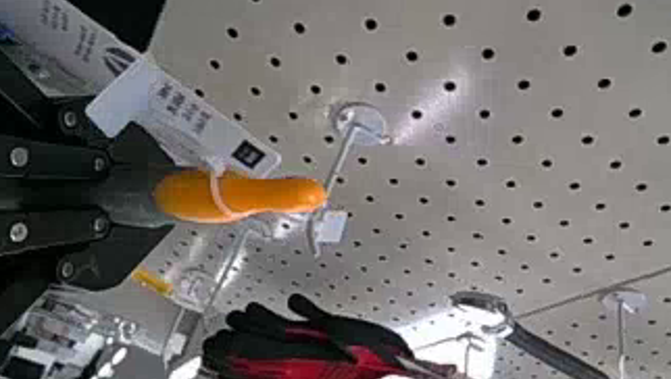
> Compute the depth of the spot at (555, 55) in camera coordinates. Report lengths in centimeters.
~23.1cm.
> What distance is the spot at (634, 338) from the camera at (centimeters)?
~42.1cm.
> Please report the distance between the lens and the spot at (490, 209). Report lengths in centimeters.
~33.0cm.
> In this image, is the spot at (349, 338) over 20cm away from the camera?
Yes.
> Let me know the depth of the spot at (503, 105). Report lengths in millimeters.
~261mm.
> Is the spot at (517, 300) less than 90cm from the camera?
Yes.
